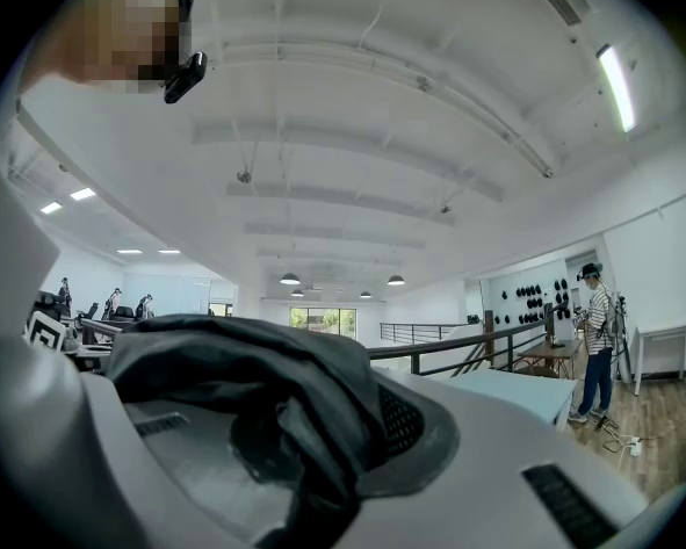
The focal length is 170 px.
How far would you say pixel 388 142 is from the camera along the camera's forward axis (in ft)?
7.327

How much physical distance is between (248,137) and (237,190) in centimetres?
141.2

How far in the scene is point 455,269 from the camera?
4.420 meters

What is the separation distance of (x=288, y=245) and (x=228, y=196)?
248.7 cm

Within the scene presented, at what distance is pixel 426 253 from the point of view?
18.139 ft

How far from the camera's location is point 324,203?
3843mm

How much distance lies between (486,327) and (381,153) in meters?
4.123

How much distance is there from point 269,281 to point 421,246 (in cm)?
616.9

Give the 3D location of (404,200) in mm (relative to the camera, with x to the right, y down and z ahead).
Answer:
(1403, -1716, 3722)

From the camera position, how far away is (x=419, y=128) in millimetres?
1935

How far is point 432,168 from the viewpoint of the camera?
8.325 feet

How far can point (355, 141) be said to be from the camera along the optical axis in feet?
7.431

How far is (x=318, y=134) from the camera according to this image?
84.80 inches

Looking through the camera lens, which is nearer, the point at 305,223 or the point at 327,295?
the point at 305,223

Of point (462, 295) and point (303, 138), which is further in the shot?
point (462, 295)

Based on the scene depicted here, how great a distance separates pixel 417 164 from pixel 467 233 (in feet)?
8.922

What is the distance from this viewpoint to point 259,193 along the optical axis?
3.253 metres

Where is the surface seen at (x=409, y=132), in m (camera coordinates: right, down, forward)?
(0.939, -2.066, 2.045)

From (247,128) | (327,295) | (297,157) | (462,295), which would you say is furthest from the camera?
(327,295)

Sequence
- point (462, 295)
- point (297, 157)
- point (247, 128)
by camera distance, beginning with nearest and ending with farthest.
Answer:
point (247, 128) < point (297, 157) < point (462, 295)

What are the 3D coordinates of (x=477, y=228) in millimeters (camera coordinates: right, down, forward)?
(3424, -1199, 3718)

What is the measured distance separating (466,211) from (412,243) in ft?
6.337

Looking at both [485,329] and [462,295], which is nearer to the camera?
[485,329]
